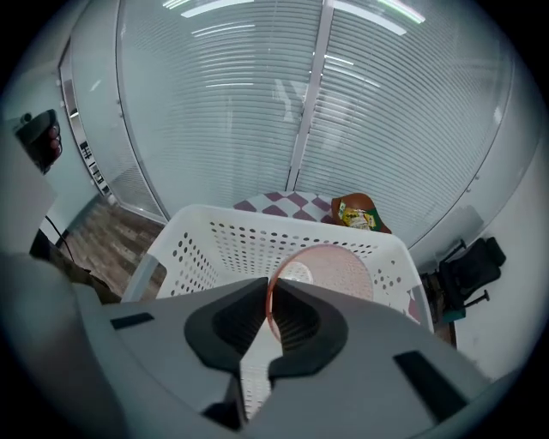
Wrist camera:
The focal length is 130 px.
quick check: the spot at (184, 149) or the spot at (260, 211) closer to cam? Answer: The spot at (260, 211).
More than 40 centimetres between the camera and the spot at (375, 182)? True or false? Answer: True.
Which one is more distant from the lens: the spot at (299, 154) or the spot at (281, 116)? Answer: The spot at (299, 154).
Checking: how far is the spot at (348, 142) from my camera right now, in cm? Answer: ~44 centimetres.
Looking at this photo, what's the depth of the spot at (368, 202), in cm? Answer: ~48 centimetres.
